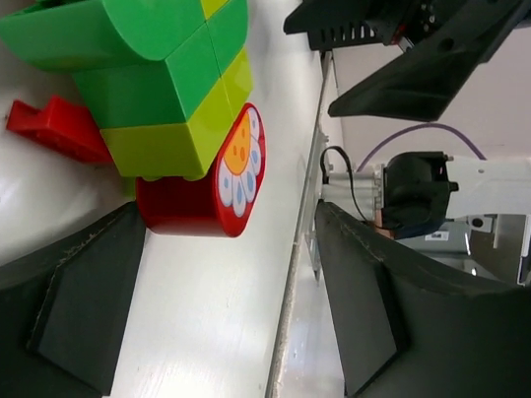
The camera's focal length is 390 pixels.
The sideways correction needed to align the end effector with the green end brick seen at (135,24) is 0.019 m to the left.
